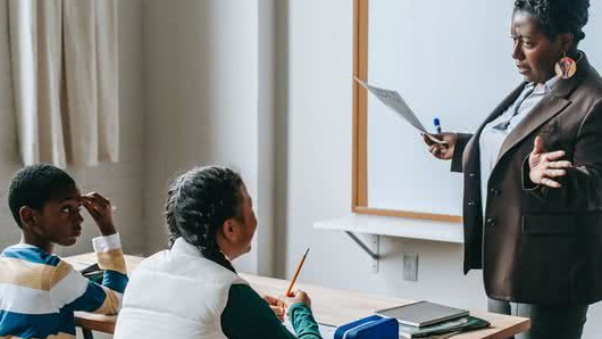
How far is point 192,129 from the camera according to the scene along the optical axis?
4910 millimetres

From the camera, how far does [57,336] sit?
2.70 metres

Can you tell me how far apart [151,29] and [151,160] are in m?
0.59

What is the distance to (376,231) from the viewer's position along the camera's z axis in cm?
425

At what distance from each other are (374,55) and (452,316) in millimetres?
1822

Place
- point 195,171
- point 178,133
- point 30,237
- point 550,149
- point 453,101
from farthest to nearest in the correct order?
point 178,133, point 453,101, point 550,149, point 30,237, point 195,171

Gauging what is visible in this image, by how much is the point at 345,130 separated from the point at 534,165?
1328 mm

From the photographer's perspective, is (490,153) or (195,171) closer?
(195,171)

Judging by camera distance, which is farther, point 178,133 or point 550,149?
point 178,133

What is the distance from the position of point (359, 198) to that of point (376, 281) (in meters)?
0.34

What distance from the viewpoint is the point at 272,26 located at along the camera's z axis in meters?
4.69

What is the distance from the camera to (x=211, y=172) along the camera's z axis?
2358mm

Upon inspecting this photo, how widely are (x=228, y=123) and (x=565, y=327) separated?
6.33 feet

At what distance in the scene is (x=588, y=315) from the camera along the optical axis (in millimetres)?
4040

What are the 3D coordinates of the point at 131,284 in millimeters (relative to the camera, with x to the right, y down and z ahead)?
(-356, 241, 2353)

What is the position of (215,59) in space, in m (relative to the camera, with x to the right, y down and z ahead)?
(-0.37, -0.47, 4.80)

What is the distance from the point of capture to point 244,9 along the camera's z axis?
183 inches

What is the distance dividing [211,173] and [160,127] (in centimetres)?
270

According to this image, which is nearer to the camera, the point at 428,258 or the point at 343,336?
the point at 343,336

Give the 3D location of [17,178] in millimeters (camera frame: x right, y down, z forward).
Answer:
(-717, 21, 2842)

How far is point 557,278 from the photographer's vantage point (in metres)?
3.40

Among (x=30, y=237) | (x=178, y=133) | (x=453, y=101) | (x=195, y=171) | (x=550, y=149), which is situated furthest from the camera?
(x=178, y=133)

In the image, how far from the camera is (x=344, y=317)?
285 centimetres
